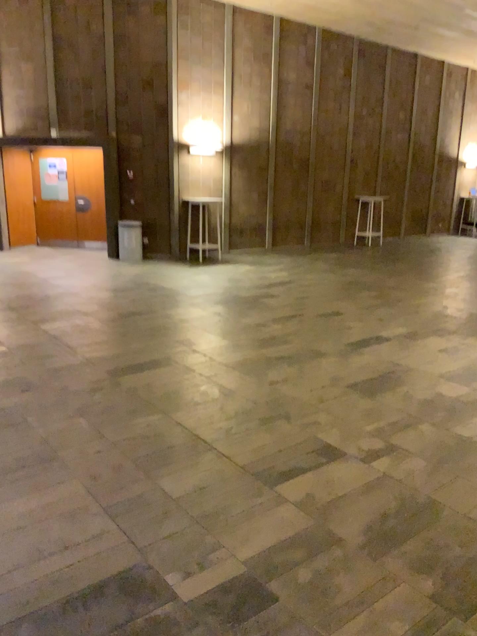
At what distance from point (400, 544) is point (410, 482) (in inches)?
21.3

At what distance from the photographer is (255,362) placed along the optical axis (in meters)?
4.59

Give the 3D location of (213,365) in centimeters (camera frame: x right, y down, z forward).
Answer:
(-20, 46, 452)

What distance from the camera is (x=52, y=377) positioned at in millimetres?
4180

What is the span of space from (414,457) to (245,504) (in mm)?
1100

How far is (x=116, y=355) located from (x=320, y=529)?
2.80 meters

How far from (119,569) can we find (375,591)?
1.02m

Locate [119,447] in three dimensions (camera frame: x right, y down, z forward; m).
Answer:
(-0.70, 0.80, 3.12)

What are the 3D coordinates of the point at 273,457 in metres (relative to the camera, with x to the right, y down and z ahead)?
(0.21, 0.85, 3.06)

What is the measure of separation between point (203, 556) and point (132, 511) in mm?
473

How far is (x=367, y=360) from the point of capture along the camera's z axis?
15.4ft

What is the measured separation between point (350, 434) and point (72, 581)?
188 centimetres

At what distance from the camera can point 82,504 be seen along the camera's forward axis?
8.41ft

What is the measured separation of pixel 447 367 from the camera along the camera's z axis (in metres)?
4.54

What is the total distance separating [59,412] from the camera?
3.57 m

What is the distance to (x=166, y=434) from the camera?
3293 millimetres

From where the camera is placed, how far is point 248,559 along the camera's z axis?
2.20 metres

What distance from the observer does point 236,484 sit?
2770 mm
